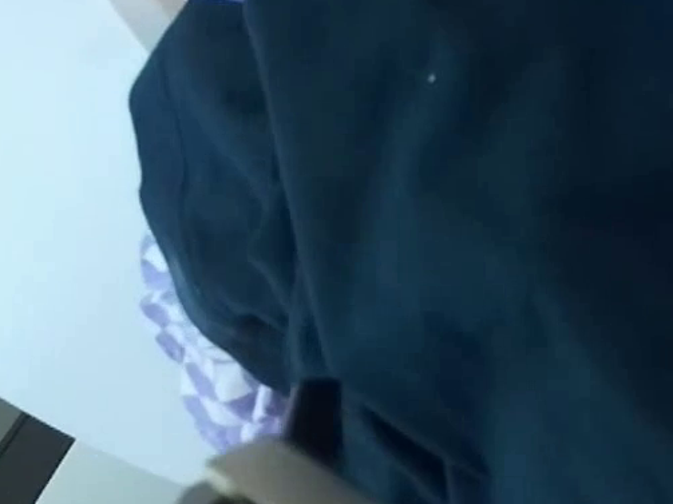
Does the dark blue cloth at pixel (x=606, y=194) appear closer to the camera than the surface at (x=288, y=87) in this picture? True or false? True.
is the surface at (x=571, y=173) more distant from the lens than the surface at (x=291, y=503)
True or false? True.
depth of the surface at (x=464, y=488)
I need it in centimetres. It's 19.1 centimetres away.
Estimate how far from the lens the surface at (x=584, y=86) is. I need it in centimetres. 18.2 centimetres or so.
The surface at (x=35, y=191) is how far from the camera (centimetres)? Depth: 65.5 centimetres.
What distance separates the surface at (x=222, y=46) from the camera (centimetres)? Around 26.8 centimetres.
